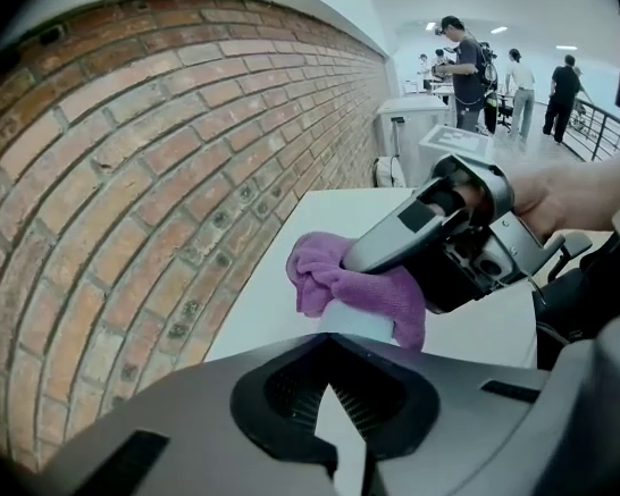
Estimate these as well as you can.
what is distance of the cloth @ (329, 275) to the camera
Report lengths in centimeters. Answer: 12.4
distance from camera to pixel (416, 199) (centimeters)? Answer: 10.9
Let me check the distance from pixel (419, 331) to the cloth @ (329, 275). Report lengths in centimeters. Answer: 8.4
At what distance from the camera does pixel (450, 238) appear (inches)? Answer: 5.1
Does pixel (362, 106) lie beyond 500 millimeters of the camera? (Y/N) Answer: Y
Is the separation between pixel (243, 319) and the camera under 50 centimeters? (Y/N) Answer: Y
